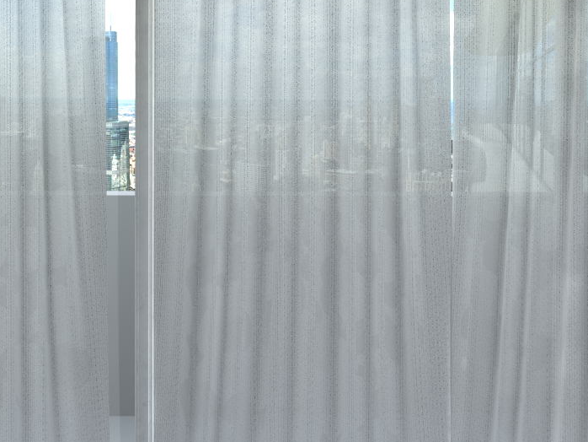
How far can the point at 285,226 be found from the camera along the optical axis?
110 inches

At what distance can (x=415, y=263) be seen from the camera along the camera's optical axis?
9.34 feet

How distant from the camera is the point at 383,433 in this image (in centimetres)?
293

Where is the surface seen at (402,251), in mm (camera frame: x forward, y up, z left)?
(2787, -111, -400)

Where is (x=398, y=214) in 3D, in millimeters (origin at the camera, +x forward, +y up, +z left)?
(2758, 25, -385)

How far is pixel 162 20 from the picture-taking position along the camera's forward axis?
2.68 m

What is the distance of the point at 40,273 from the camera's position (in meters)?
2.84

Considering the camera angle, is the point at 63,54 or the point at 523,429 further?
the point at 523,429

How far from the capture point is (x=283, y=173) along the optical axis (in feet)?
9.16

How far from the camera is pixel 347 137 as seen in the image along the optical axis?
2797 mm

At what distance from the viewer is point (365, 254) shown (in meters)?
2.81

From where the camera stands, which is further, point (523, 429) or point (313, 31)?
point (523, 429)

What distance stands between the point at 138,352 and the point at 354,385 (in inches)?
33.1

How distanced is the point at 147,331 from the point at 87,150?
29.1 inches

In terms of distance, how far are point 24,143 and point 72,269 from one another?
0.51m

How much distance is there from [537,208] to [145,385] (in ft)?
5.45

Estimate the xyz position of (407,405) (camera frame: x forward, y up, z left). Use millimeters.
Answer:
(2867, -682, -422)

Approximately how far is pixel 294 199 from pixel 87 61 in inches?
36.8

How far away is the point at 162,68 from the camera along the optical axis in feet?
8.85

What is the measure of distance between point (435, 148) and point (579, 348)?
0.94 meters
